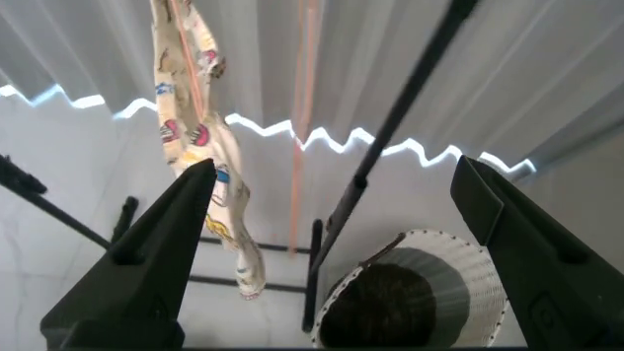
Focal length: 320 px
So which is further, the spot at (120, 77) or the spot at (7, 326)?

The spot at (120, 77)

How far is the spot at (261, 153) from me, looking through this camera?

1.36 m

I'm trying to tell which is farther from the camera, the spot at (88, 90) or the spot at (228, 335).

The spot at (88, 90)

What's the distance from my viewpoint to the spot at (261, 105)?

1.26 m

Distance from the spot at (6, 216) to the spot at (228, 335)?

0.89 m

What's the depth to the spot at (6, 216)?

1.11 m

How far apart are the spot at (261, 105) and the spot at (88, 90) in real space, point to point?

0.71 m

Determine the distance from the spot at (7, 326) to the spot at (261, 153).

1.00 m

